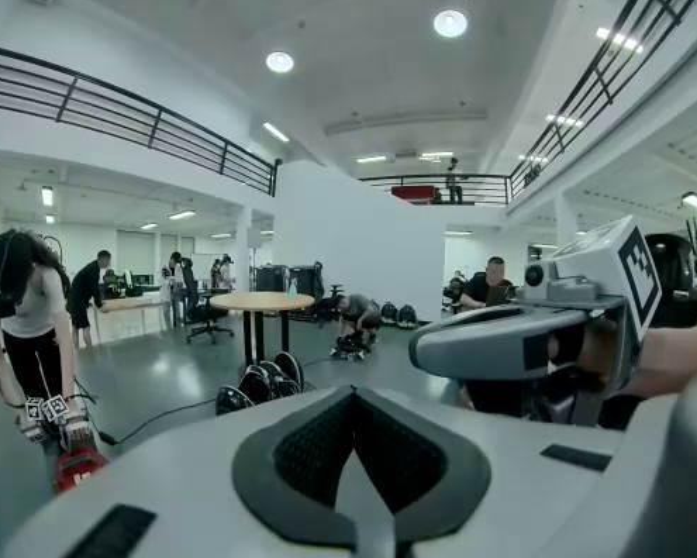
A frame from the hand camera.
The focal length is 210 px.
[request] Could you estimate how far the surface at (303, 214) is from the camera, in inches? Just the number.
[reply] 180.9
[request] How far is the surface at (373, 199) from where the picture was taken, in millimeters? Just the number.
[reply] 4203
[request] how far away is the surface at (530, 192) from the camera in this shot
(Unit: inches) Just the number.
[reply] 126.9
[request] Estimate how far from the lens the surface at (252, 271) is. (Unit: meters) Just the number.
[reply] 4.524
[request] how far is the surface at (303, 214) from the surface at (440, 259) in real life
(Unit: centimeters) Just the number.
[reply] 303.5
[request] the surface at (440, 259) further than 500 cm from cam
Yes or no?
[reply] no
